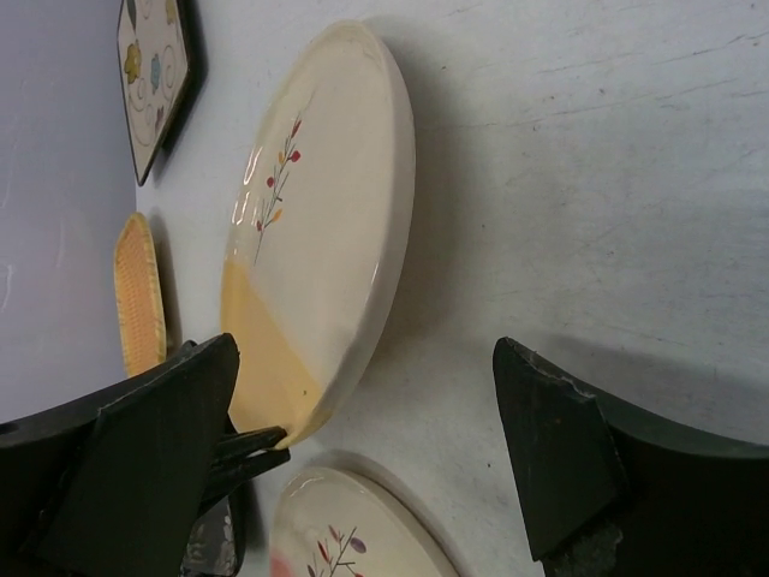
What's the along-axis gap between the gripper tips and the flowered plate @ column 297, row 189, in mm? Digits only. 123
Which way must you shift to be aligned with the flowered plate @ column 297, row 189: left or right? left
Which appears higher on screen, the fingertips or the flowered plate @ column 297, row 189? the flowered plate @ column 297, row 189
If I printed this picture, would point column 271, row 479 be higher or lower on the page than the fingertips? lower
